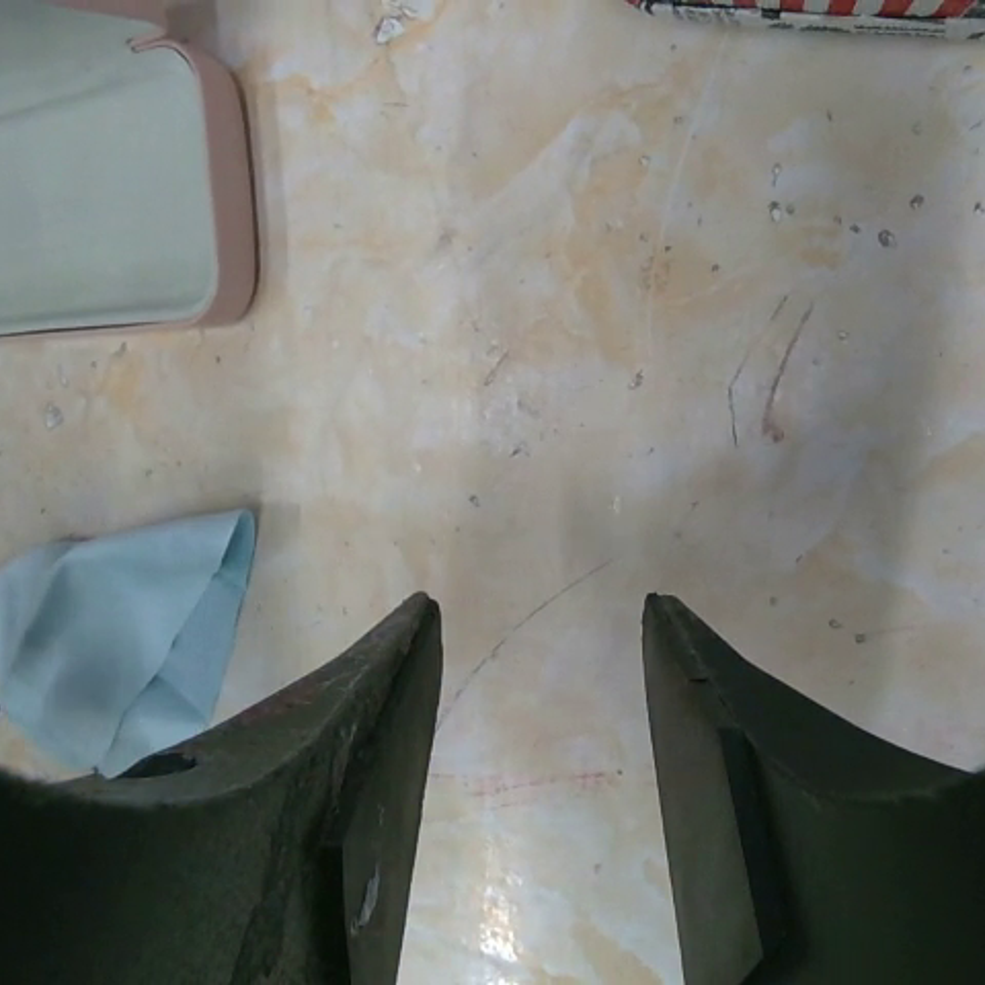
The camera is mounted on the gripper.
1. Say whether the arm needs to shift left or right to align with the light blue cloth at pixel (107,631).
left
2. Along the approach direction, how far is the light blue cloth at pixel (107,631) past the fingertips? Round it. Say it as you would aloud.
five centimetres
